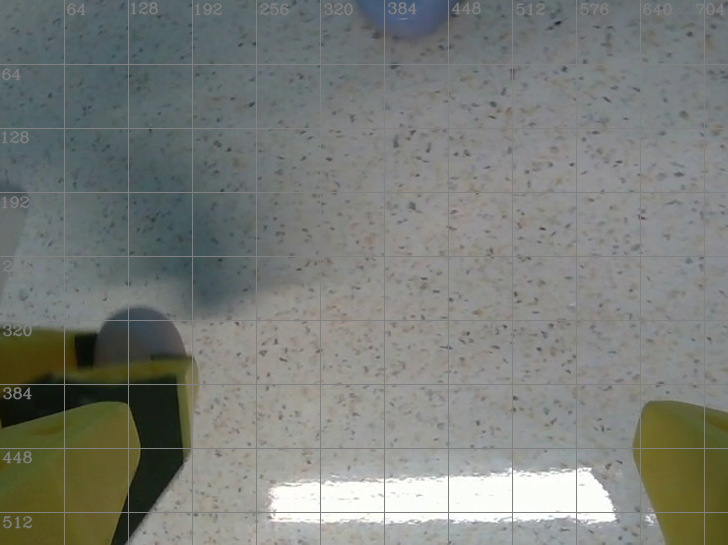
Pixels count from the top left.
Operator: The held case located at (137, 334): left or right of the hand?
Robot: left
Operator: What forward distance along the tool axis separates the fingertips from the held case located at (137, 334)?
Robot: 10.1 cm
